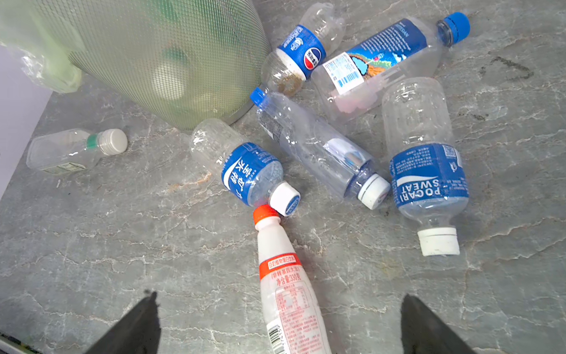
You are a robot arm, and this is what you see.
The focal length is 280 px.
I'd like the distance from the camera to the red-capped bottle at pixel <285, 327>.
Maybe 10.3 inches.
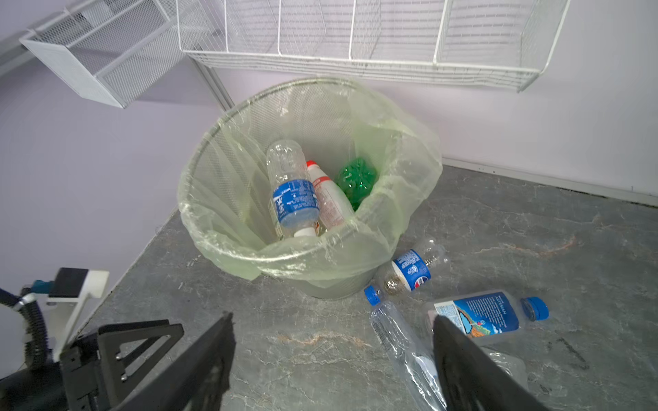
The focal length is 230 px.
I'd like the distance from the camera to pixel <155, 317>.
Maybe 19.6 inches.
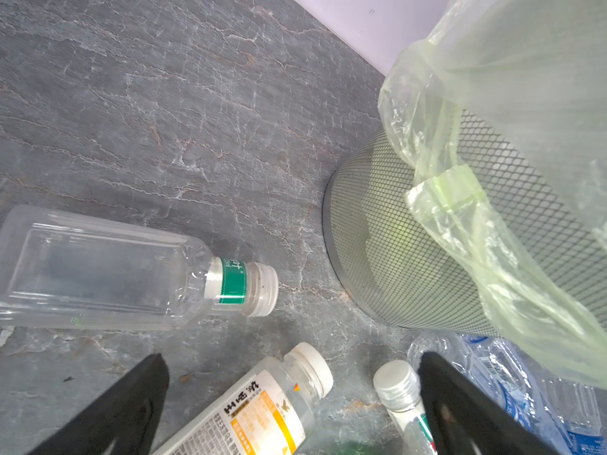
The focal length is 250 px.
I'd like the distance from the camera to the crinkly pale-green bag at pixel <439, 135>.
Maybe 6.0 inches.
